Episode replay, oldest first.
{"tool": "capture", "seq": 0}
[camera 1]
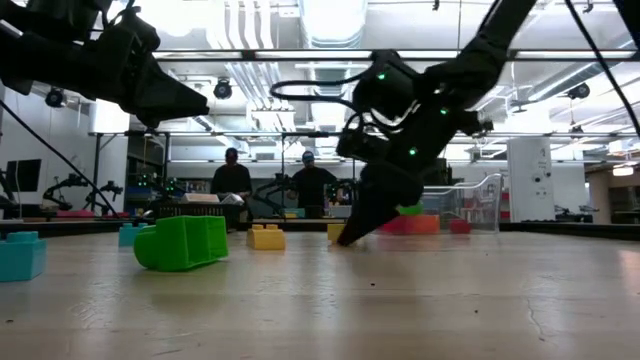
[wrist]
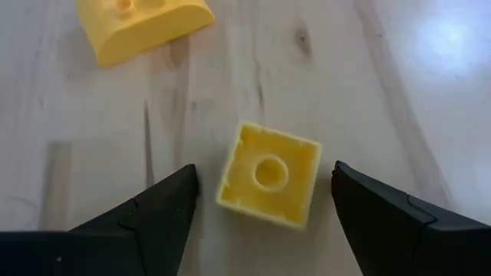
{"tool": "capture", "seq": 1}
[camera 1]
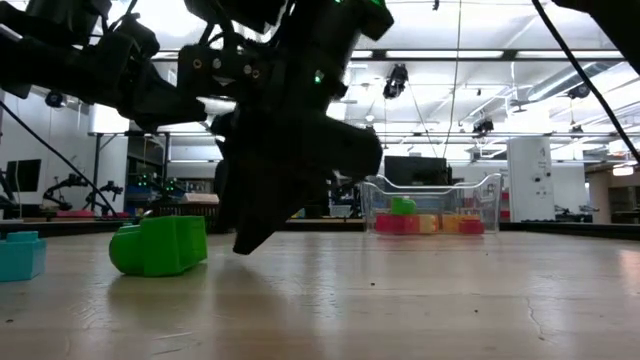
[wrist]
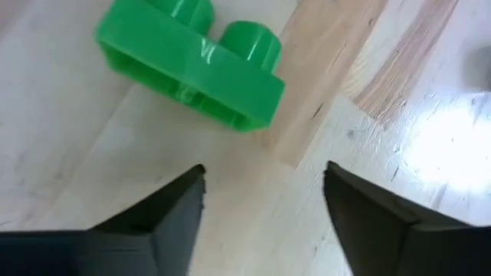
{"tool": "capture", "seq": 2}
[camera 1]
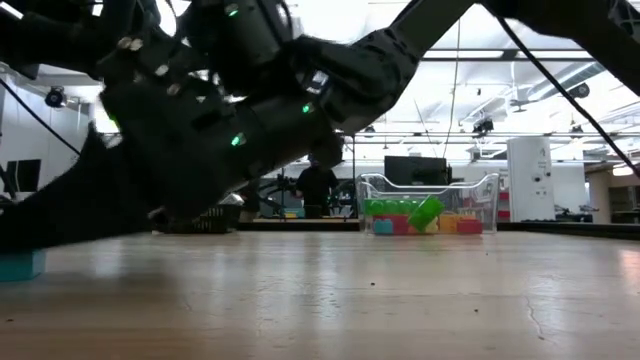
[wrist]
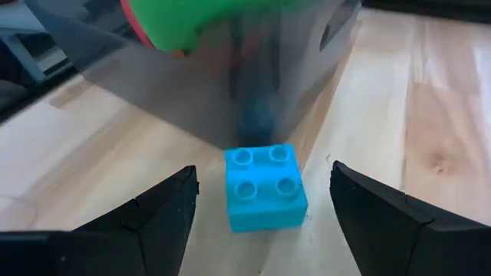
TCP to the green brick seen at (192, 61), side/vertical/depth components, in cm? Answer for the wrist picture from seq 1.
Go 3 cm to the left, 5 cm up and 1 cm back.
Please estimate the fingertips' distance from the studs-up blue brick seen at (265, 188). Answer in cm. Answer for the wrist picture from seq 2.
1 cm, roughly.
